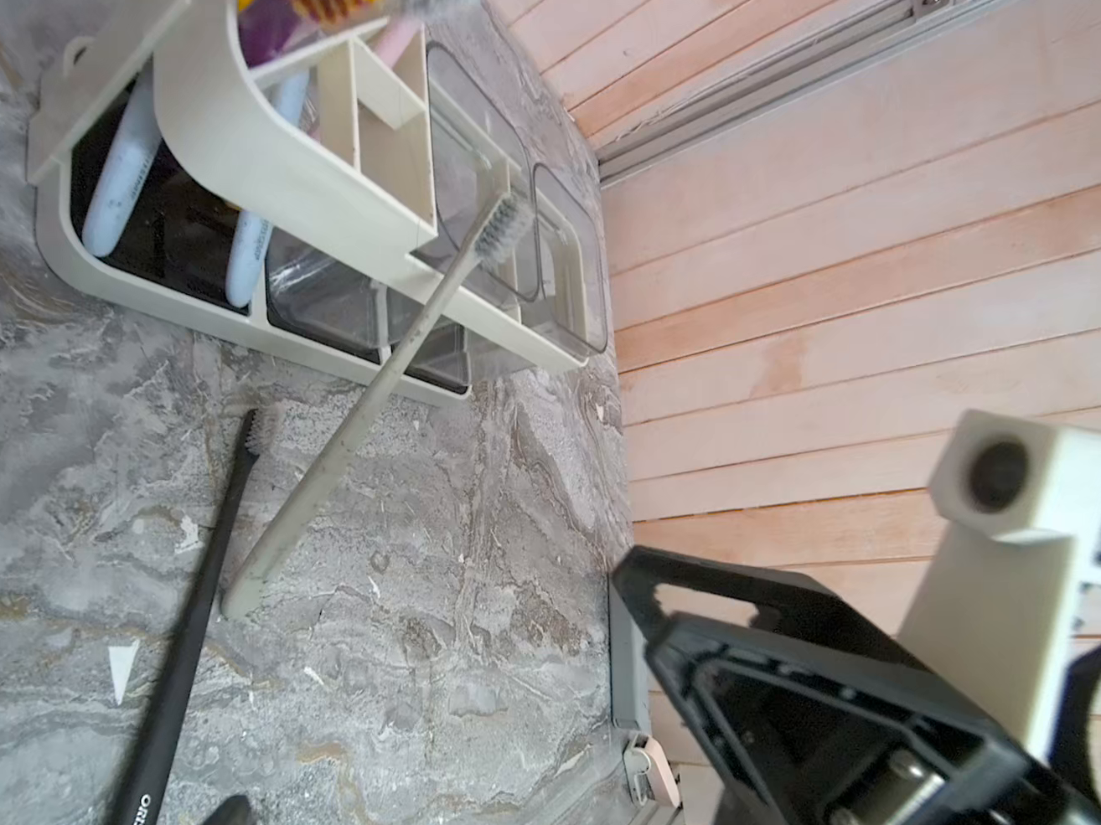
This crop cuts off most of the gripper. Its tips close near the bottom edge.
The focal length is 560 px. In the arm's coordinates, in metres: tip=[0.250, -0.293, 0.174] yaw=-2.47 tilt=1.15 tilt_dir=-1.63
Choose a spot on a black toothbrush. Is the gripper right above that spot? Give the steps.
Black toothbrush: pixel (134, 820)
Spot straight below the gripper: (72, 743)
Gap right in the picture ≈ 0.021 m
Gap up in the picture ≈ -0.025 m
Picture right, in the arm's axes = (cos(yaw), sin(yaw)) = (cos(-2.47), sin(-2.47)) = (-0.783, -0.622)
Picture up, in the arm's axes = (-sin(yaw), cos(yaw)) = (0.622, -0.783)
Move = gap right × picture right + gap up × picture up = 0.021 × (-0.783, -0.622) + (-0.025) × (0.622, -0.783) = (-0.032, 0.007) m
Goal = tip + move = (0.250, -0.293) + (-0.032, 0.007) = (0.218, -0.286) m
Distance to move = √((-0.032)² + 0.007²) = 0.033 m
Lined up (within 0.02 m)? 0.033 ≥ 0.02, so no
